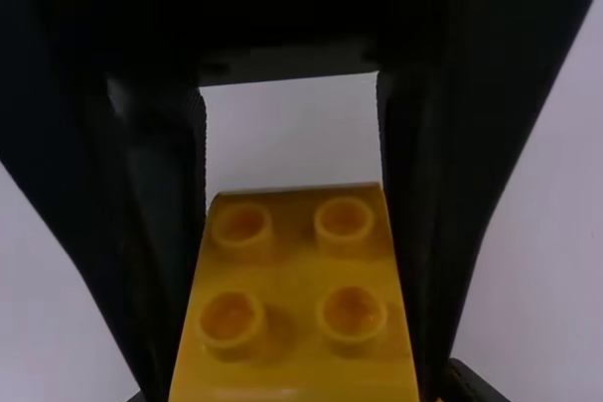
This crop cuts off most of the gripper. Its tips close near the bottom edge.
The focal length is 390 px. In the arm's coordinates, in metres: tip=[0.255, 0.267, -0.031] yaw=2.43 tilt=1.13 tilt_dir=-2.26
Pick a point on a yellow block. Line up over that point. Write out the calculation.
Yellow block: pixel (295, 377)
Spot straight below the gripper: (318, 385)
Offset right in the image: about -0.001 m
Offset up in the image: about -0.014 m (as if seen from straight overhead; perspective puts the point's pixel above the landing spot)
Image right, in the arm's axes = (cos(yaw), sin(yaw)) = (cos(2.43), sin(2.43)) = (-0.757, 0.653)
Image up, in the arm's axes = (-sin(yaw), cos(yaw)) = (-0.653, -0.757)
Move = offset right * image right + offset up * image up = -0.001 * (-0.757, 0.653) + (-0.014) * (-0.653, -0.757) = (0.010, 0.010) m
Target = tip + move = (0.255, 0.267) + (0.010, 0.010) = (0.265, 0.277) m
Distance to move = sqrt(0.010^2 + 0.010^2) = 0.014 m
Lined up already (within 0.02 m)? 0.014 < 0.02, so yes
